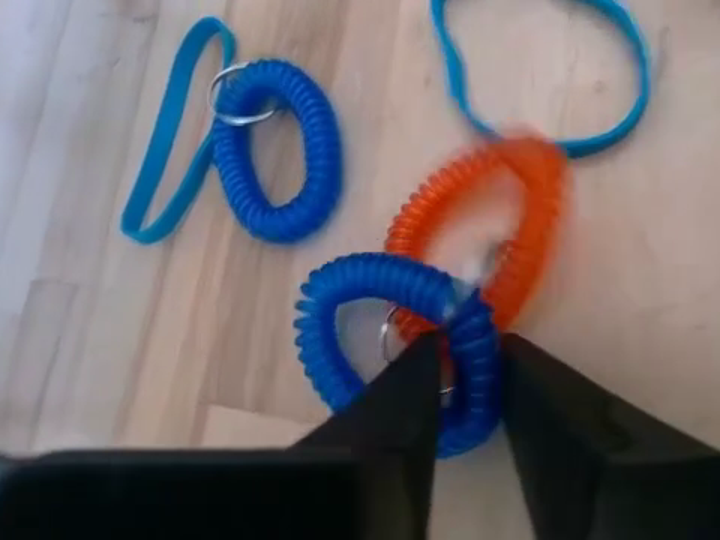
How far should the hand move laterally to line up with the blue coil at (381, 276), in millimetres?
left by 20

